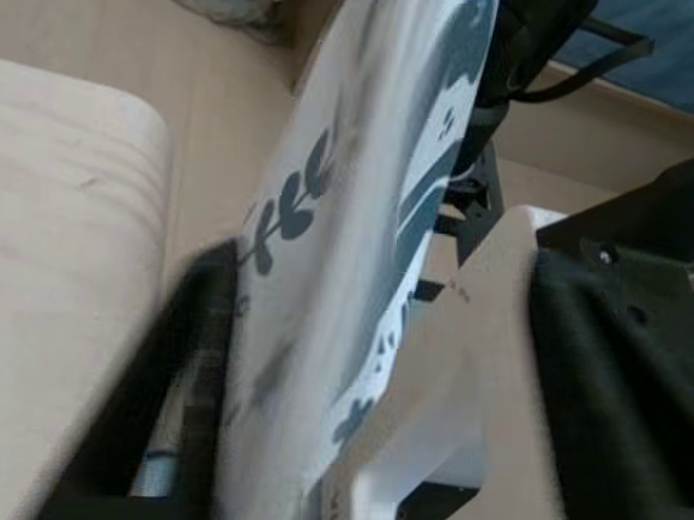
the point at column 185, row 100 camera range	1.492 meters
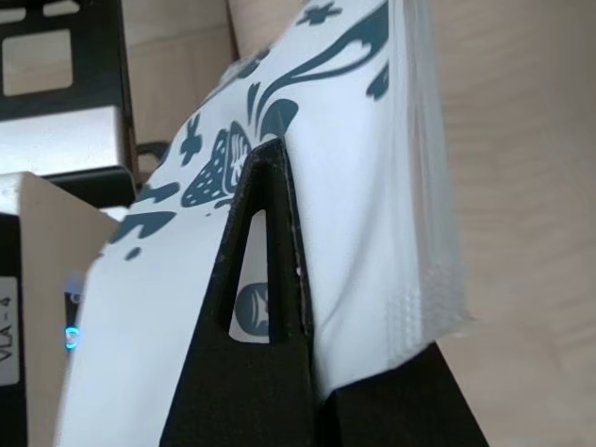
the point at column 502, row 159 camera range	0.365 meters
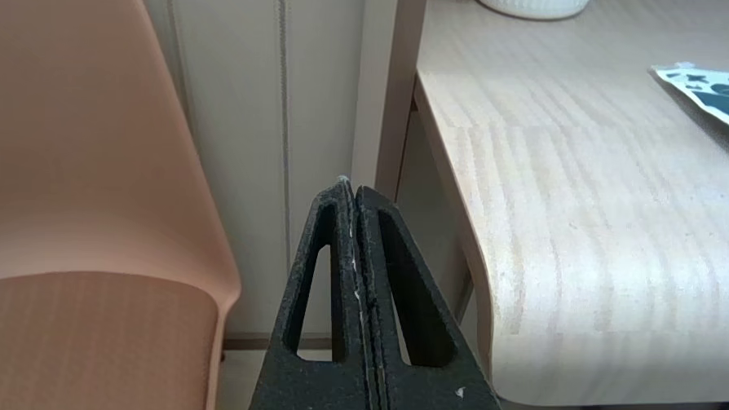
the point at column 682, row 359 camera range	0.240 meters
